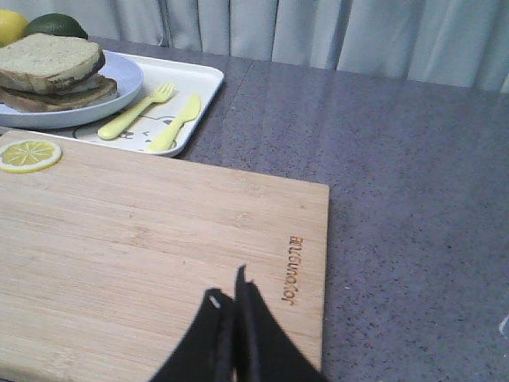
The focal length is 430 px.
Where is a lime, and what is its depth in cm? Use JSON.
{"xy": [55, 24], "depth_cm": 60.8}
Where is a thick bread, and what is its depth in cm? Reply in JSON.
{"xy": [42, 63], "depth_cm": 48.2}
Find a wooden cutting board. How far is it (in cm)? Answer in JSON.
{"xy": [83, 261], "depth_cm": 30.9}
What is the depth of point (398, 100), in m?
0.634
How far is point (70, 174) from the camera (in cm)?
39.5
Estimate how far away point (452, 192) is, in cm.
44.5
